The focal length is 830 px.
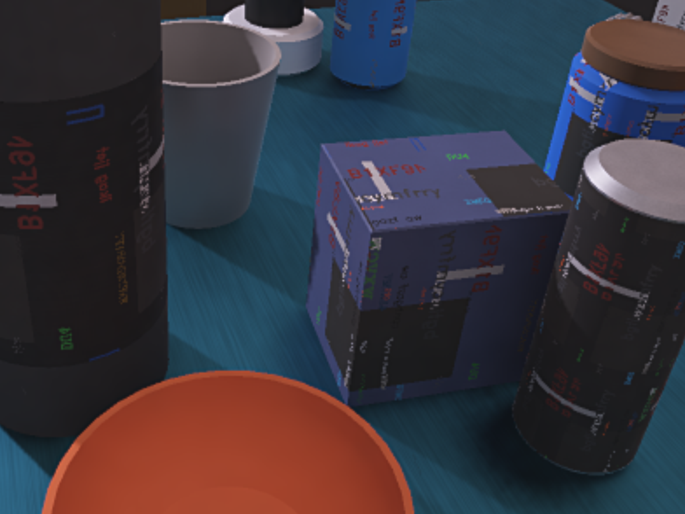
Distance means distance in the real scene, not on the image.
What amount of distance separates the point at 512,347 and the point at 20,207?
22.2 centimetres

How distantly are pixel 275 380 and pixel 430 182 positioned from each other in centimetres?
10.4

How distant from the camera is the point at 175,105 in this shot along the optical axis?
40.9cm

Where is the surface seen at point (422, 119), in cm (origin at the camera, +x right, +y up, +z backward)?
(5.8, 10.1, -60.5)

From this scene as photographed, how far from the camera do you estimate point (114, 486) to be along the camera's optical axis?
0.31 m

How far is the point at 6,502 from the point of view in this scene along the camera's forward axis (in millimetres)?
317

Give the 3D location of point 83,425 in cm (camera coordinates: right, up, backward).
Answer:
(-10.8, -7.0, -34.3)

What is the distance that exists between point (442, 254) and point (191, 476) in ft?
0.43

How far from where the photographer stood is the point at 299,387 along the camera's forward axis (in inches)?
12.93

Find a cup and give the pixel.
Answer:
[214, 118]

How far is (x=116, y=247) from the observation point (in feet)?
0.99

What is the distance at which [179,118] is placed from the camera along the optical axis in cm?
41.5

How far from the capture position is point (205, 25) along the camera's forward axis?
0.47 m

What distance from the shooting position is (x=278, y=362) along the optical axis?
39.2 cm
